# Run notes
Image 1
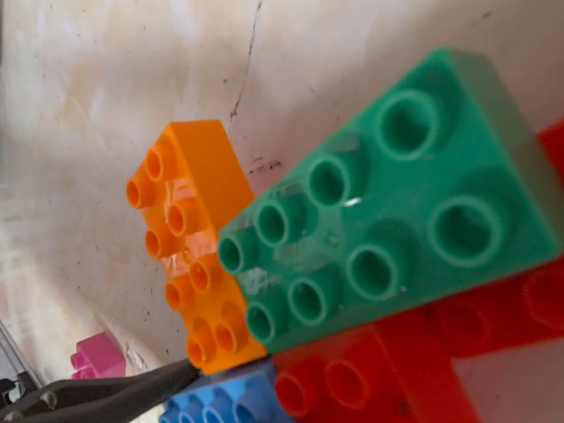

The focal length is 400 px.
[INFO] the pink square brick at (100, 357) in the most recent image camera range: 24.1 cm
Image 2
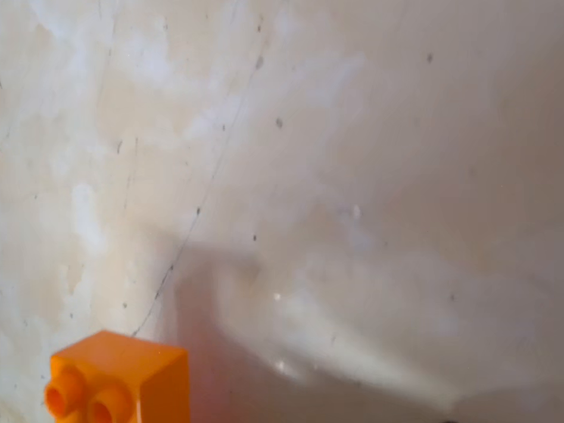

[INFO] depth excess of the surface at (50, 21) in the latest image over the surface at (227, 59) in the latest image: 2.4 cm
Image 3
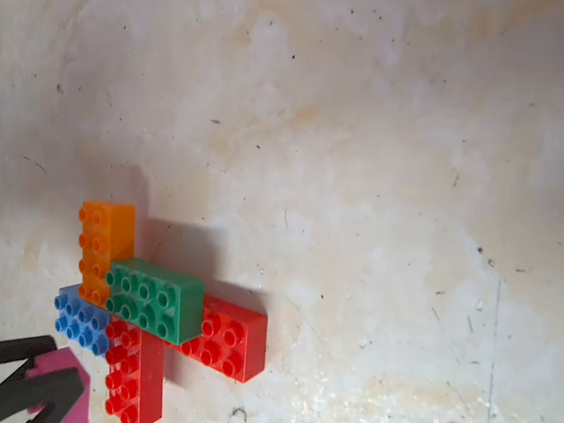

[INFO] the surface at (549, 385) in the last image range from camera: 16.0 cm
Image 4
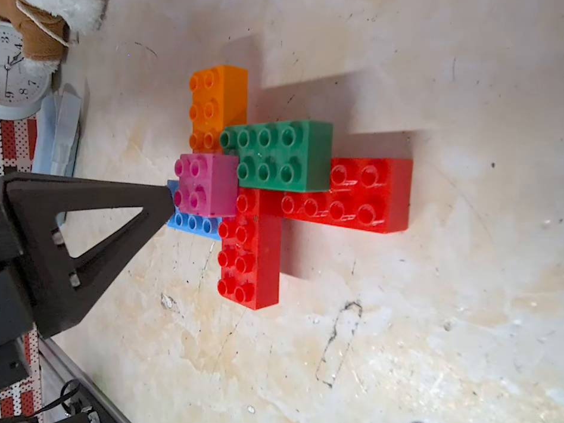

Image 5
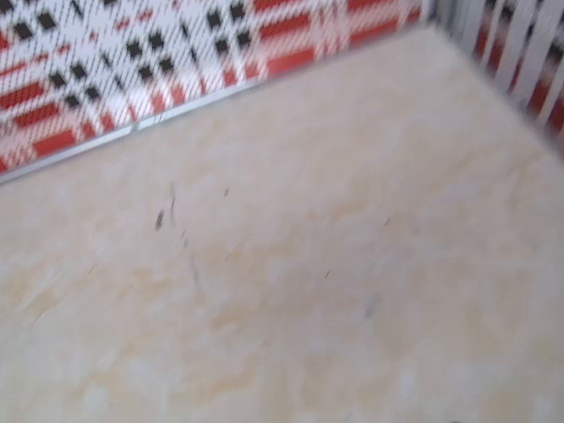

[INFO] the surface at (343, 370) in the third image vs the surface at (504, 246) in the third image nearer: the surface at (504, 246) in the third image
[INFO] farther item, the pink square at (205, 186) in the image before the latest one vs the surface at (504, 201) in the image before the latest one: the pink square at (205, 186) in the image before the latest one
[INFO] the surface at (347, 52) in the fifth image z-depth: 53.8 cm
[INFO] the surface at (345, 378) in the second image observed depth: 10.9 cm
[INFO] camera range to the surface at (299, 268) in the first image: 8.4 cm
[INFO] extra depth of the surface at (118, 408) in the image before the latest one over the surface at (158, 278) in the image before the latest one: 8.6 cm
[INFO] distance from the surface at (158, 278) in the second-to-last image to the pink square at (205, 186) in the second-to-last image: 18.9 cm
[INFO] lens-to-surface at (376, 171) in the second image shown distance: 10.1 cm
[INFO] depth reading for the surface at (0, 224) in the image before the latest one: 13.8 cm
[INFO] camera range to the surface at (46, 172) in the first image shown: 28.2 cm
